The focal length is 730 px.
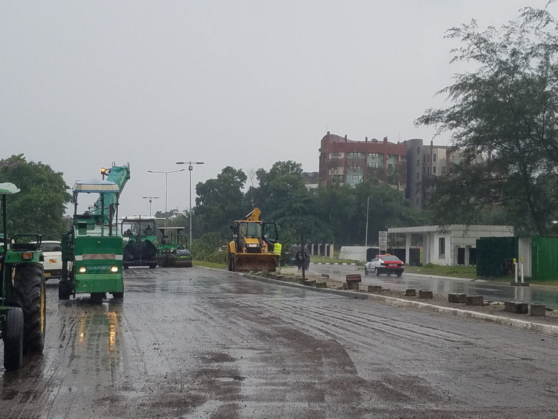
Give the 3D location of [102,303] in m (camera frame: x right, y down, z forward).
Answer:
(-4.50, 2.39, 18.48)

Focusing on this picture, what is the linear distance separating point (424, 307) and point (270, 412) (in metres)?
11.3

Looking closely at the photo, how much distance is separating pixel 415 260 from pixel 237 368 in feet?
187

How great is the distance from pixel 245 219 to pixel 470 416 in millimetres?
34604

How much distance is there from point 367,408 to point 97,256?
12.5 metres

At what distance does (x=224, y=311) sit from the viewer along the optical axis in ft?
53.7

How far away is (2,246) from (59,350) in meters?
1.74

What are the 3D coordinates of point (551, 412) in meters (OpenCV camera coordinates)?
(2.59, 1.93, 6.90)

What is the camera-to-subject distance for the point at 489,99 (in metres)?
39.5

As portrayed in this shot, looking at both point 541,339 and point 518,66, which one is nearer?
point 541,339

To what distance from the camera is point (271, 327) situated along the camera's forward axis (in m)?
13.4

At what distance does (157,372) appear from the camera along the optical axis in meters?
8.85

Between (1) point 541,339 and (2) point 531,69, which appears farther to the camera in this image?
(2) point 531,69

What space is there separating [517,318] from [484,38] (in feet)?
96.4

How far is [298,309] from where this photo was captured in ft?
56.0

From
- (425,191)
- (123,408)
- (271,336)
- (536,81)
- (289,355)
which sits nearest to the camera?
(123,408)

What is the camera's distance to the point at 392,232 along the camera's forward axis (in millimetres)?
72062

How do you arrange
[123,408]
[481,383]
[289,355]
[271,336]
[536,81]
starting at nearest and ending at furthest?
[123,408], [481,383], [289,355], [271,336], [536,81]

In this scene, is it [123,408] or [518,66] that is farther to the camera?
[518,66]

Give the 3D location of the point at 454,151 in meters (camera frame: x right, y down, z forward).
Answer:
(10.30, -3.41, 42.66)

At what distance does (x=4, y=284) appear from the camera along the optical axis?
32.3 feet

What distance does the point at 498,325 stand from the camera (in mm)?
14164

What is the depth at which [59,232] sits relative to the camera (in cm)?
5769
